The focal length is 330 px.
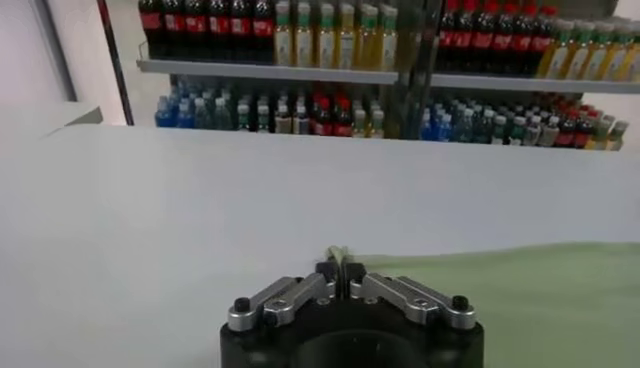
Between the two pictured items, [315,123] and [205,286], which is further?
[315,123]

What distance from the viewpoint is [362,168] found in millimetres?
354

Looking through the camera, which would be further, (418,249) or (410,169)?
(410,169)

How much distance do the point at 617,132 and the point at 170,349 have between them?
1.755m

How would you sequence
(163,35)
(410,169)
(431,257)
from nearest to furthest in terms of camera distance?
1. (431,257)
2. (410,169)
3. (163,35)

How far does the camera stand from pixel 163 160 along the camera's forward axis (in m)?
0.337

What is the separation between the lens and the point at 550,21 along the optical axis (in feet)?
3.738

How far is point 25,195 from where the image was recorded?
0.272 meters

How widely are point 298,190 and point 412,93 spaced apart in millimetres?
921

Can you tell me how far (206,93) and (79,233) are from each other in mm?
1083

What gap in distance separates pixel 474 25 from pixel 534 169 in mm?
971

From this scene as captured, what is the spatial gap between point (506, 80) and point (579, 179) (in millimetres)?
970

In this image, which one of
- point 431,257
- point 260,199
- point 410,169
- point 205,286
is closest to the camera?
point 205,286

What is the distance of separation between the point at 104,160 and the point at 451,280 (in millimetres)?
341

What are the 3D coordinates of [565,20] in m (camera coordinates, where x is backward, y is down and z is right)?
(-1.184, -0.602, 0.888)

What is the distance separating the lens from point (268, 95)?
1.331 metres

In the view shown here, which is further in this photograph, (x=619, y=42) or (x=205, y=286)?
(x=619, y=42)

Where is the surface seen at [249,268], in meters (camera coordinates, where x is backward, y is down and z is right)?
(-0.223, 0.056, -0.049)

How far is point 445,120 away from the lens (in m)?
1.273

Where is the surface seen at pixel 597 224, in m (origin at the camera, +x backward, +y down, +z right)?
(-0.300, 0.036, 0.255)

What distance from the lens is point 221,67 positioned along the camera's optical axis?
1.096m

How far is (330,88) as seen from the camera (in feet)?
4.394

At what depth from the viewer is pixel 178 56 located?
111.0cm
